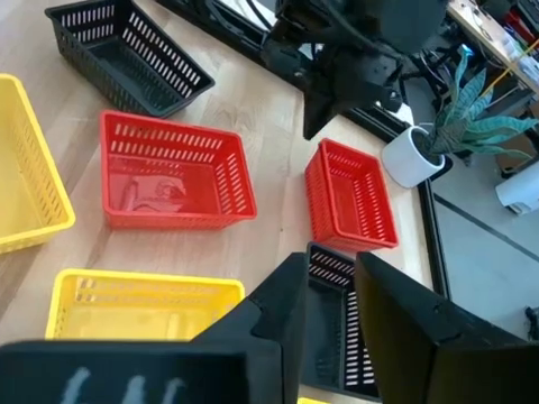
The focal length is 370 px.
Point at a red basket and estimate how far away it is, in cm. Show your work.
Position in the image: (176, 180)
Opposite edges: (177, 124), (177, 228)
Span in the image = 228 − 124 = 104 px
True span ≈ 11.2 cm
Depth = focal length × true span ÷ span in the image = 370 × 11.2 ÷ 104 = 39.8 cm
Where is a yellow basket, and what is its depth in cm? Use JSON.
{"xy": [2, 205], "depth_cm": 30.9}
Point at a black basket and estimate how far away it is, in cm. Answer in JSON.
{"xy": [115, 45], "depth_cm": 46.1}
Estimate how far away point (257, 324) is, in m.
0.062
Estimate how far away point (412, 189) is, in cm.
71.1
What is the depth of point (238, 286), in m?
0.334
